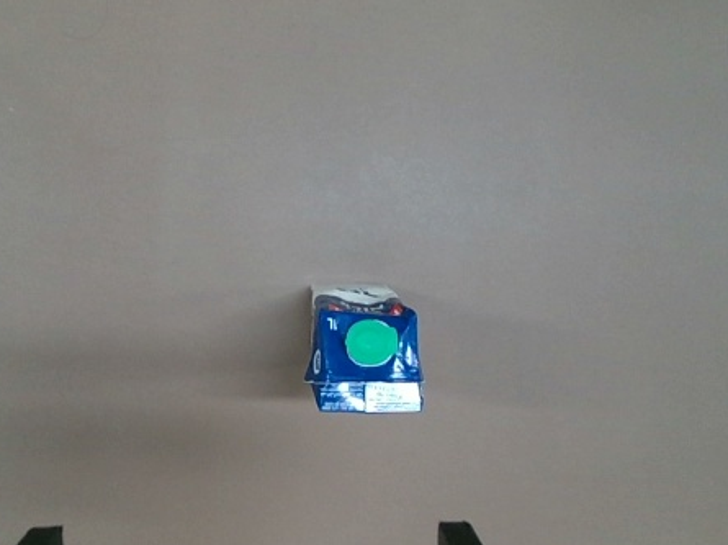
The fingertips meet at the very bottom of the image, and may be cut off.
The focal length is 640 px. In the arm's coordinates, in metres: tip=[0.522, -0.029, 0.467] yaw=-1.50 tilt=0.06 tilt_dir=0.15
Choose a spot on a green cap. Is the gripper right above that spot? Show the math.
Green cap: at (372, 341)
Spot straight below the gripper: (280, 335)
Error right in the picture ≈ 0.065 m
Error up in the picture ≈ 0.016 m
Picture right, in the arm's axes = (cos(yaw), sin(yaw)) = (cos(-1.50), sin(-1.50)) = (0.071, -0.997)
Picture up, in the arm's axes = (-sin(yaw), cos(yaw)) = (0.997, 0.071)
Move = error right × picture right + error up × picture up = 0.065 × (0.071, -0.997) + 0.016 × (0.997, 0.071) = (0.021, -0.064) m
New position = tip + move = (0.522, -0.029) + (0.021, -0.064) = (0.543, -0.093) m
Length of the move = √(0.021² + (-0.064)²) = 0.067 m
Lined up (within 0.02 m)? 0.067 ≥ 0.02, so no
